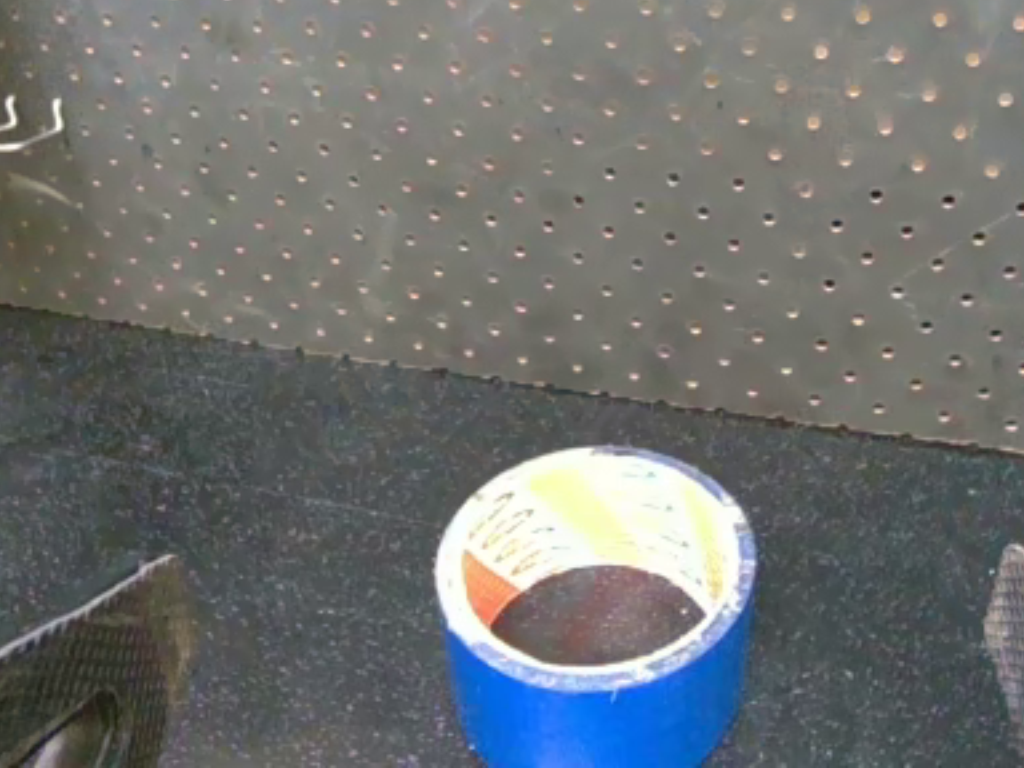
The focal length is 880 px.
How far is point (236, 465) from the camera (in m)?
0.358
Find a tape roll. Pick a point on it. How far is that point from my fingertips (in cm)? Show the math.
Where the fingertips would meet: at (592, 564), depth ≈ 9.9 cm
Tape roll: at (614, 510), depth ≈ 28.7 cm
Ahead = object depth - fingertip depth = 28.7 - 9.9 = 18.8 cm
Right of the fingertips ≈ 0.8 cm
Down from the fingertips ≈ 4.0 cm
Distance = sqrt(ahead^2 + right^2 + down^2) = sqrt(18.8^2 + 0.8^2 + 4.0^2) = 19.2 cm
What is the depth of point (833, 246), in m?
0.336
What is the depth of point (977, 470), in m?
0.347
